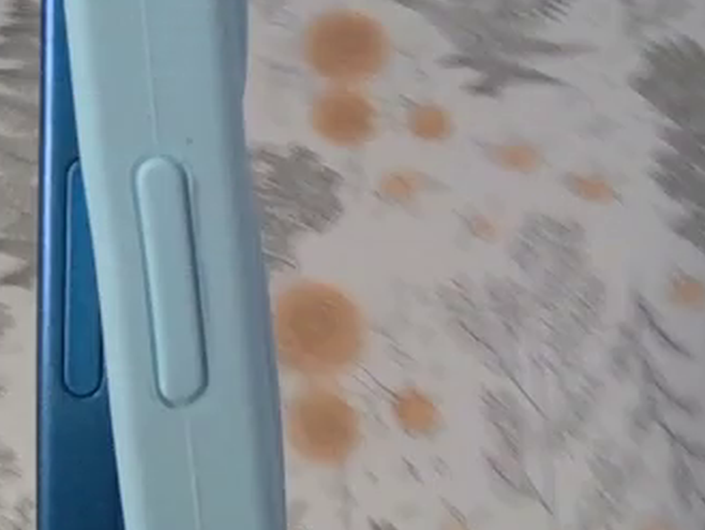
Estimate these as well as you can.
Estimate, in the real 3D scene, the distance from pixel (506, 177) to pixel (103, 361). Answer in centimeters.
37.0

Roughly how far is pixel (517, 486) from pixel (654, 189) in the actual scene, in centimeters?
15.5

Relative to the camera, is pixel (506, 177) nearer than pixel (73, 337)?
no

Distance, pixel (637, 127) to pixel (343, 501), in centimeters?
22.4

